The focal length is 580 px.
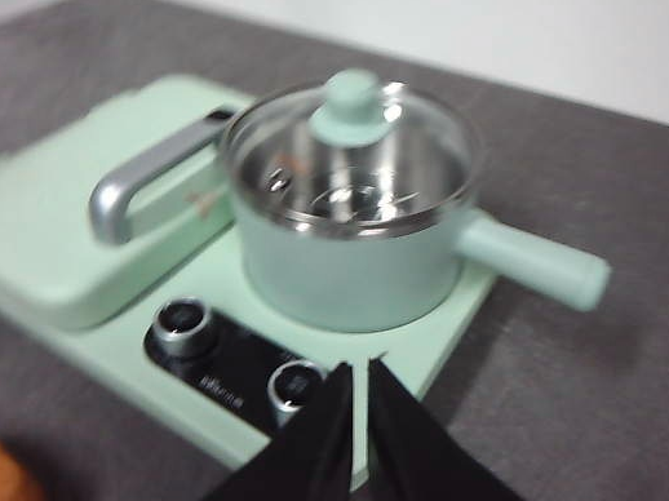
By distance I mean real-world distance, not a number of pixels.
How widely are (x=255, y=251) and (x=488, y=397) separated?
0.184 metres

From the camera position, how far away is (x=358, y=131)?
334 millimetres

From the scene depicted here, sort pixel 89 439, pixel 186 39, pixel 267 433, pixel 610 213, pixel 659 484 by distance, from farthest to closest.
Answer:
pixel 186 39, pixel 610 213, pixel 89 439, pixel 659 484, pixel 267 433

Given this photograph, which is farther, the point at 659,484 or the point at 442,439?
the point at 659,484

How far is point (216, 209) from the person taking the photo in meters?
0.420

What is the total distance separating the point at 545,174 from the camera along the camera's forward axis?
56.9cm

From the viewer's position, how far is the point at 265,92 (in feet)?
2.312

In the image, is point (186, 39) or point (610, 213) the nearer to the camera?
point (610, 213)

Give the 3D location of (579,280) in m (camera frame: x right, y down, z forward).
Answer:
(0.131, 0.016, 0.308)

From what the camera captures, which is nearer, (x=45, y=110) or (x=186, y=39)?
(x=45, y=110)

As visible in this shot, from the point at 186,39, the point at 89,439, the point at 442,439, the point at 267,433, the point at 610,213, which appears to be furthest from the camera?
the point at 186,39

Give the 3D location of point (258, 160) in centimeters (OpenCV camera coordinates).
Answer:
(-5.0, -5.9, 38.3)

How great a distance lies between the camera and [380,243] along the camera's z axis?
31.1cm

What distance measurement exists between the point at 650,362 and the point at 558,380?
0.230 feet

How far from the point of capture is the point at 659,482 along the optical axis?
344 millimetres

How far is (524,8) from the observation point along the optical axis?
2.132 ft

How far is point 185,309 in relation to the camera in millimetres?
353

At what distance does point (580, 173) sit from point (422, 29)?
11.55 inches

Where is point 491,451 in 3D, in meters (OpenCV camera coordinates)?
(0.098, 0.125, 0.362)

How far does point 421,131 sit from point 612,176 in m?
0.282

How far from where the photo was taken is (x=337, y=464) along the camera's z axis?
3.66 inches

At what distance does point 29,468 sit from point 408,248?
0.265m

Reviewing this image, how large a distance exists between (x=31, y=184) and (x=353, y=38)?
0.507m
